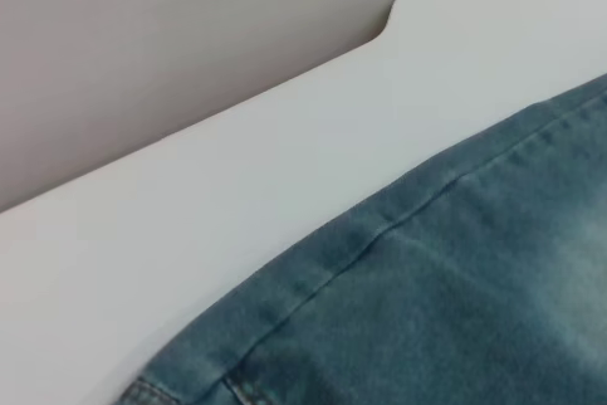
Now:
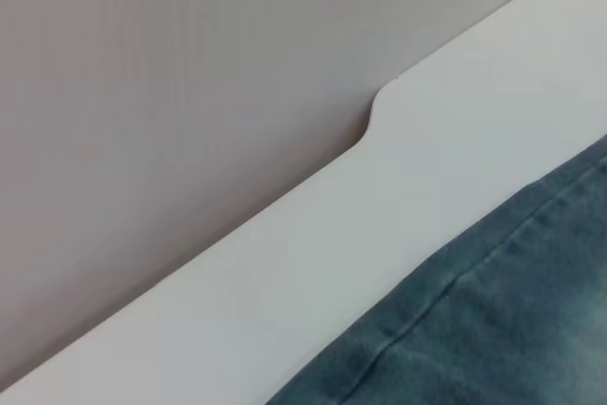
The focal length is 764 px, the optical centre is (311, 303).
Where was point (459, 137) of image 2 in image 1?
[472, 51]
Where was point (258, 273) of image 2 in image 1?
[264, 147]
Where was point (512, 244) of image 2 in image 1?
[514, 155]
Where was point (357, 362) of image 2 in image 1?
[356, 241]
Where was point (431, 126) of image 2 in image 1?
[446, 37]
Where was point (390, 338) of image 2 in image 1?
[389, 223]
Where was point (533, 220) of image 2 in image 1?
[537, 136]
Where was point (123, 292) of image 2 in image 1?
[126, 150]
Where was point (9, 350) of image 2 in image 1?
[9, 184]
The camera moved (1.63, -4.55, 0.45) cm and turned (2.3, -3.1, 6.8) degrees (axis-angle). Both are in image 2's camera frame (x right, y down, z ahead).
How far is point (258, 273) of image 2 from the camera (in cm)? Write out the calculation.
In image 1: (264, 147)
Lens distortion: small
Corrected for the turn = (264, 147) rotated by (-2.3, 3.1, -6.8) degrees = (289, 183)
Parallax in y = 183 − 273 = -90 px
Pixels from centre = 183 − 303 = -120 px
Depth = (focal length × move down − pixels from centre × move ahead) / parallax = (764 × (-4.55) − (-120) × 0.45) / (-90) = (-3476.2 − (-54)) / (-90) = -3422.2 / (-90) = 38.0 cm
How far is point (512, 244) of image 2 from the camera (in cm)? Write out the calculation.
In image 1: (514, 155)
Lens distortion: small
Corrected for the turn = (514, 155) rotated by (-2.3, 3.1, -6.8) degrees = (540, 159)
Parallax in y = 159 − 244 = -85 px
Pixels from centre = 159 − 303 = -144 px
Depth = (focal length × move down − pixels from centre × move ahead) / parallax = (764 × (-4.55) − (-144) × 0.45) / (-85) = (-3476.2 − (-64.8)) / (-85) = -3411.4 / (-85) = 40.1 cm
